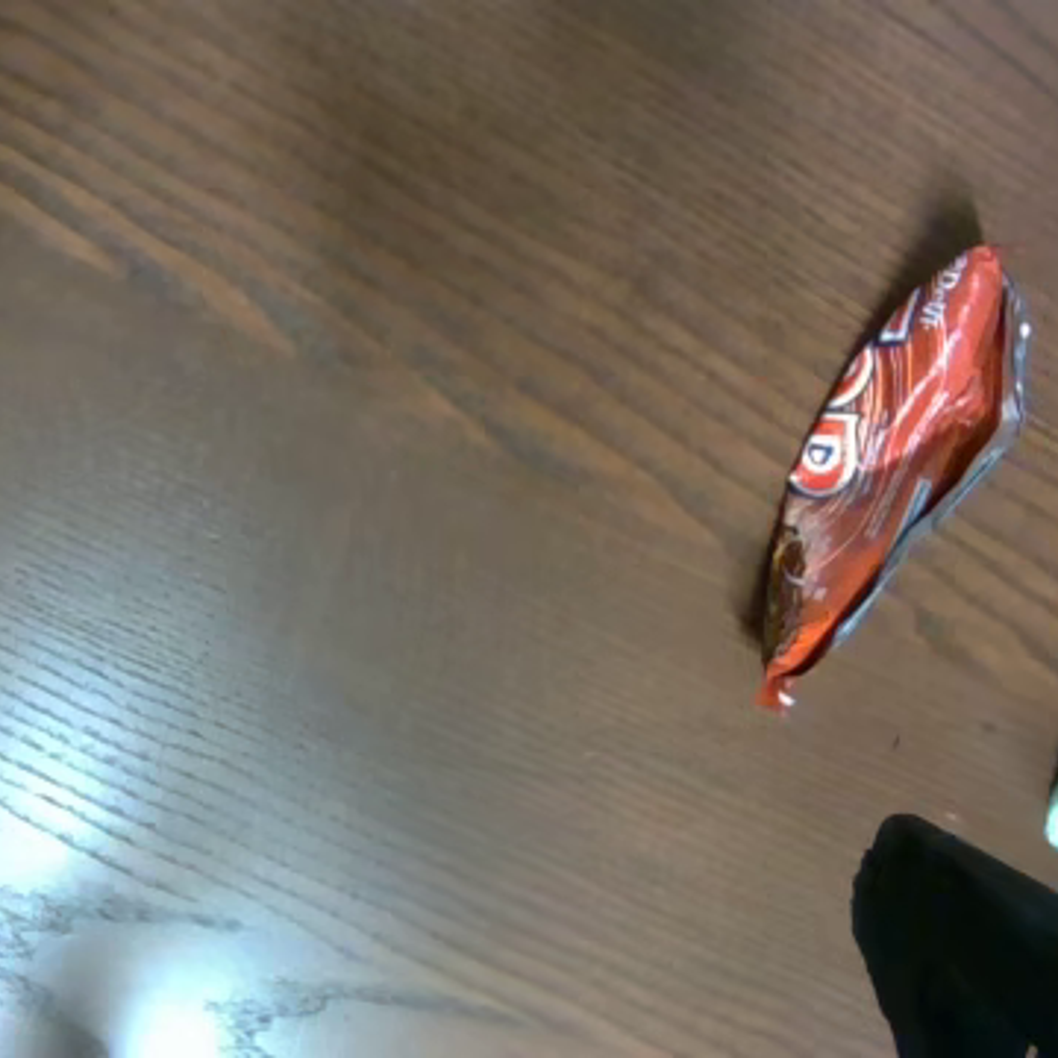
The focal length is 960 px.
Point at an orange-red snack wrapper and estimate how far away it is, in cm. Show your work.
Pixel: (915, 427)
Endpoints: (816, 424), (934, 525)
Apparent size = √((934 - 816)² + (525 - 424)²) = 155 px
Physical size ≈ 5.1 cm
Distance from the camera = focal length · physical size / apparent size = 960 · 5.1 / 155 = 31.6 cm
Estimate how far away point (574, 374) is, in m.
0.32
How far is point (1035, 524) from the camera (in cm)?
34.8
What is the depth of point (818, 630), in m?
0.31
